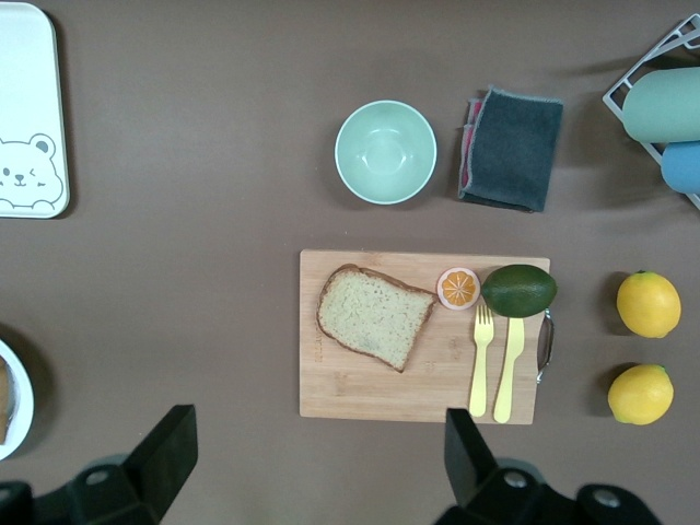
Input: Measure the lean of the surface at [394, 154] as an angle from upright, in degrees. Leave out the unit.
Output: 78
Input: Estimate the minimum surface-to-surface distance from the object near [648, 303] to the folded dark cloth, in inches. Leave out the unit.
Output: 6
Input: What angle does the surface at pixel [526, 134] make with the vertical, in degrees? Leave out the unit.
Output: 87
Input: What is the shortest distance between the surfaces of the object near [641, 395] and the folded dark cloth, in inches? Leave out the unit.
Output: 10
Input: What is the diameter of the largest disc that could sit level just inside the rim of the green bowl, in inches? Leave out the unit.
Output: 4
